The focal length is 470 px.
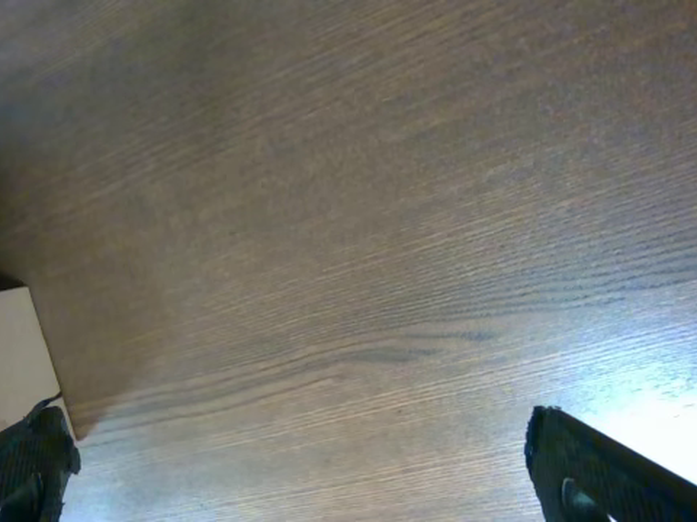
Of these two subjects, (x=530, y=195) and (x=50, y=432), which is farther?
(x=530, y=195)

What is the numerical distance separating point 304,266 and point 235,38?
0.515 feet

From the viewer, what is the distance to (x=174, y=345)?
335mm

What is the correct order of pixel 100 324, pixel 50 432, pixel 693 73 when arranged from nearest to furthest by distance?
pixel 50 432 < pixel 693 73 < pixel 100 324

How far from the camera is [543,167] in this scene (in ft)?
0.939

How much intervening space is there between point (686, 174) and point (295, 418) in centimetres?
27.8

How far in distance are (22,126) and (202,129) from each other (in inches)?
5.90

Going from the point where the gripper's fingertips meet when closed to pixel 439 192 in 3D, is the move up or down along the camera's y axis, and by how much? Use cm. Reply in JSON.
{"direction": "up", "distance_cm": 7.7}

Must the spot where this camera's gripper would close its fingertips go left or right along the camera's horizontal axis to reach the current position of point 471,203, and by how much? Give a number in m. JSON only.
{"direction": "right", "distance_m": 0.083}

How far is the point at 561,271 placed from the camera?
11.49 inches

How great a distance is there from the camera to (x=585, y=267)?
289mm

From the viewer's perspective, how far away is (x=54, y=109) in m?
0.328

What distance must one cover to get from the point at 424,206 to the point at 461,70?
83 mm

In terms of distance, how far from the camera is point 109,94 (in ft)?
1.050

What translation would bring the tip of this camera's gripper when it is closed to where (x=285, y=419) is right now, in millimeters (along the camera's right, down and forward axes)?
(-36, 77, 235)

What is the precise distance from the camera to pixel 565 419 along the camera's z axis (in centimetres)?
8.9

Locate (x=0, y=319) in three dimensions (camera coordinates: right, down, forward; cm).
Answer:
(-25.2, 4.3, 31.6)

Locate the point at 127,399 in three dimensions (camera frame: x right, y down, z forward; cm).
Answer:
(-17.0, 10.7, 34.7)

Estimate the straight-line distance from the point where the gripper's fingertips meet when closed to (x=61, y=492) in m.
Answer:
0.049

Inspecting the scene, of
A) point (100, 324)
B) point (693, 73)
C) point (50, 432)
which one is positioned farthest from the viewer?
point (100, 324)

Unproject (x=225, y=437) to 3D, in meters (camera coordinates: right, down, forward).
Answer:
(-0.090, 0.129, 0.338)

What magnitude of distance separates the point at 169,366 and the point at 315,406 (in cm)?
11.3

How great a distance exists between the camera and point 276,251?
1.035 ft

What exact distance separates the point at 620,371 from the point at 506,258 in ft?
0.308

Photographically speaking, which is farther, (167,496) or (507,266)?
(167,496)

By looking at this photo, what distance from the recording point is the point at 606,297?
29.0cm

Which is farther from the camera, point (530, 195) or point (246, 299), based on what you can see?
point (246, 299)
